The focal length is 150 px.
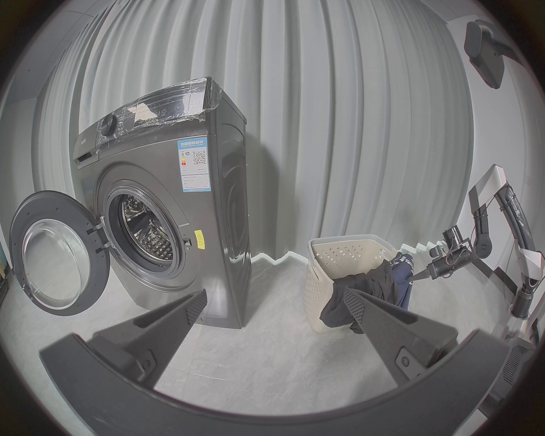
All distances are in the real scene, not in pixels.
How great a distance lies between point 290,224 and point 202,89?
0.84 m

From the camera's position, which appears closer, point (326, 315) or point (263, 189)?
point (326, 315)

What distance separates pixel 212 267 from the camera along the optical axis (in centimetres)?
37.6

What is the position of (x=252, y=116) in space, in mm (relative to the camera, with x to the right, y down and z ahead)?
(-103, -521, 666)

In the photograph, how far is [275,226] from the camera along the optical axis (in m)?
0.88

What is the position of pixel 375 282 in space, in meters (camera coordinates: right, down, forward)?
(0.322, 0.203, 0.378)

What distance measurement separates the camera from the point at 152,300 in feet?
1.57

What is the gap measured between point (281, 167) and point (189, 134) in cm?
54.8

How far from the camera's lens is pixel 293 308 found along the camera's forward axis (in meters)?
0.65

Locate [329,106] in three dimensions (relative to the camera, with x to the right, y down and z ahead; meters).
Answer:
(0.290, -0.564, 0.606)

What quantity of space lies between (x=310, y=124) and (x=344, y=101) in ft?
0.80

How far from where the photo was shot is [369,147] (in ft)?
2.43

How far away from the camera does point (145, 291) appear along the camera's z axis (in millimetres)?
458

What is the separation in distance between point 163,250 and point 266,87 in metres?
1.00

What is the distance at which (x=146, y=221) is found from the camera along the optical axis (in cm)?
60.8

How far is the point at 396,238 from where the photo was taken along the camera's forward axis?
986mm

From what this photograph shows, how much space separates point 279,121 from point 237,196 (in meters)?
0.46

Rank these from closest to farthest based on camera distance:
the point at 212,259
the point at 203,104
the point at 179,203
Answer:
the point at 203,104, the point at 179,203, the point at 212,259

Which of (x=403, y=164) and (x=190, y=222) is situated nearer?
(x=190, y=222)

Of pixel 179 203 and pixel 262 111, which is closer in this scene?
pixel 179 203

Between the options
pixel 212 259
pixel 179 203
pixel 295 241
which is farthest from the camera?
pixel 295 241

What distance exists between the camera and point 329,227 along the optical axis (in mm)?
939

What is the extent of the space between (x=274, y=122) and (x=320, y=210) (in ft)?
1.82
